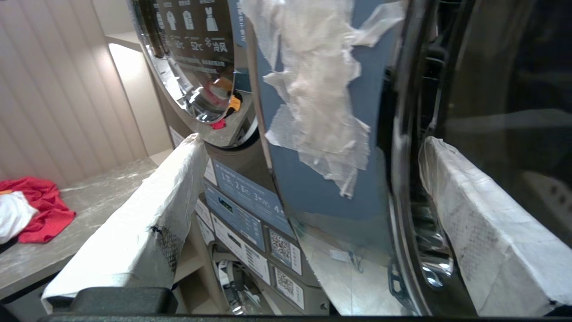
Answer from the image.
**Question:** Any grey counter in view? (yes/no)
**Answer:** Yes.

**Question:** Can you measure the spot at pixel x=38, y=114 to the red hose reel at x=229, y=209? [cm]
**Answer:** Not in view.

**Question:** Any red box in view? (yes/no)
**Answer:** No.

